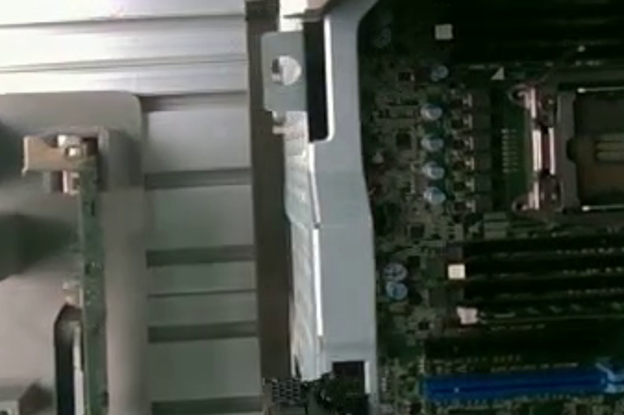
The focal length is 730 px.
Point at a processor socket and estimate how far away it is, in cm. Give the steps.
Location: (611, 132)
Opposite edges: (608, 71), (611, 210)
Apparent size = sqrt((611 - 608)^2 + (210 - 71)^2) = 139 px
Physical size: about 6.9 cm
Depth = focal length * physical size / apparent size = 730 * 6.9 / 139 = 36.2 cm
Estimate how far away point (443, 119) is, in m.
0.36
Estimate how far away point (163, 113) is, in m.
0.38
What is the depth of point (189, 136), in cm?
37.7
